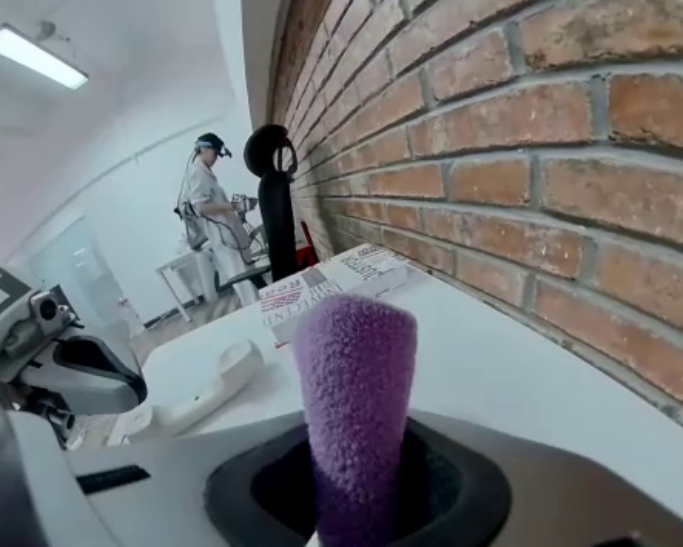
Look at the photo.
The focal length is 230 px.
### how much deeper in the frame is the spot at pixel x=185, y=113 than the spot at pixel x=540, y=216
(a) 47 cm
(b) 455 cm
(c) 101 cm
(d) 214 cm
d

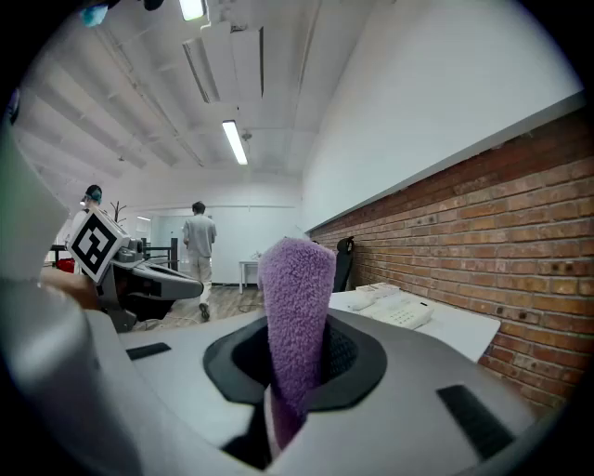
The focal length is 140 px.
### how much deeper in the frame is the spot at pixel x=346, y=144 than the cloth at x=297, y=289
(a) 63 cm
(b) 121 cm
b

